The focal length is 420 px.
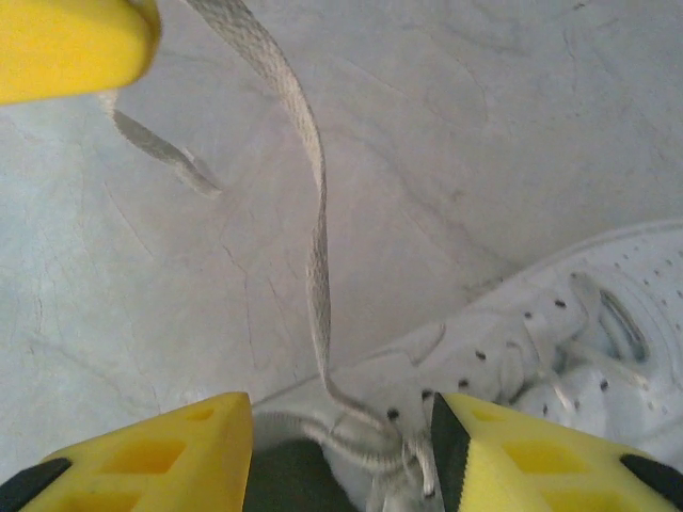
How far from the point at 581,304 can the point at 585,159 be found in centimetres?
13.1

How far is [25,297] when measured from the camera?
30.8 cm

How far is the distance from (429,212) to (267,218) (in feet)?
0.349

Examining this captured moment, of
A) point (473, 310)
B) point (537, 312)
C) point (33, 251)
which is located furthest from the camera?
point (33, 251)

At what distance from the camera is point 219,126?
317 mm

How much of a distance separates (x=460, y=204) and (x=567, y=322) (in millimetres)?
118

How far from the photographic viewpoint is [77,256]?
30.9cm

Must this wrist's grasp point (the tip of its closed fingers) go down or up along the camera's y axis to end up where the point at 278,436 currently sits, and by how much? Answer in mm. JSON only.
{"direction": "down", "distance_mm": 27}

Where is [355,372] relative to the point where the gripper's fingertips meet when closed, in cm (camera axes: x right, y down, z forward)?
(0.6, 0.7, 5.9)

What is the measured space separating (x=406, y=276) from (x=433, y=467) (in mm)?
138

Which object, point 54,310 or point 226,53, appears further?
point 226,53

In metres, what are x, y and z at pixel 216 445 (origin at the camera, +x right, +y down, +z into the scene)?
(-0.021, 0.032, 0.072)

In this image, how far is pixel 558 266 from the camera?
17.5 centimetres

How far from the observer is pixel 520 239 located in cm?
23.9

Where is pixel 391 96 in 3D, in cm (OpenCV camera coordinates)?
(3.8, -11.2, 28.9)

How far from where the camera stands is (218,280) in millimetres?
276

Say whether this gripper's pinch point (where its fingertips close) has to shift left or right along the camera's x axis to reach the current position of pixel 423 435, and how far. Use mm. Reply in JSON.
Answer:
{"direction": "right", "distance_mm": 24}

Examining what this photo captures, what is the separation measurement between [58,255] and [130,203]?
0.223 ft

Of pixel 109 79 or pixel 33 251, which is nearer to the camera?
pixel 109 79

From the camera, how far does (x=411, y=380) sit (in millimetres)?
140

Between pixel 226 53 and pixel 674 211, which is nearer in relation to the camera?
pixel 674 211

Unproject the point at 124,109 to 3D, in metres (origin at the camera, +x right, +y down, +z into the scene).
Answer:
(-0.177, -0.124, 0.346)

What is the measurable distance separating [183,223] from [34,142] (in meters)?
0.181

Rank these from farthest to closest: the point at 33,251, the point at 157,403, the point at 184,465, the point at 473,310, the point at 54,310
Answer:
the point at 33,251 → the point at 54,310 → the point at 157,403 → the point at 473,310 → the point at 184,465

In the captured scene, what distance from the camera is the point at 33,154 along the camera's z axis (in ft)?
1.161

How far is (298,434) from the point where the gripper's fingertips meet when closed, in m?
0.057

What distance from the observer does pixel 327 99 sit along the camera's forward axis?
0.301 m
